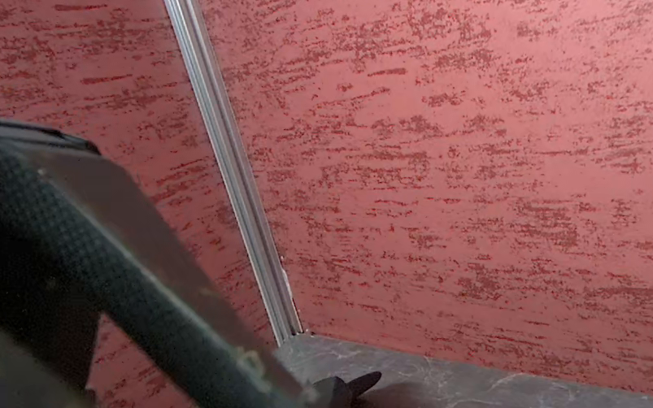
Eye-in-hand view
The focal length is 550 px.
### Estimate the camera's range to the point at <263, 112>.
The distance between the lens and the point at <263, 112> is 90.7 centimeters.

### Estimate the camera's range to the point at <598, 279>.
The distance between the lens and the point at <598, 279> is 56.1 centimeters.

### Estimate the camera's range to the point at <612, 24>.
The distance between the lens and the point at <612, 24> is 46.7 centimeters.

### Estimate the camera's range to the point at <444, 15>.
The distance between the lens and the point at <444, 15> is 60.5 centimeters.

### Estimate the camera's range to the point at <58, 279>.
The distance between the lens and the point at <58, 279> is 10.4 centimeters.

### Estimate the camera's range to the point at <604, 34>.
The distance between the lens and the point at <604, 34> is 47.6 centimeters.

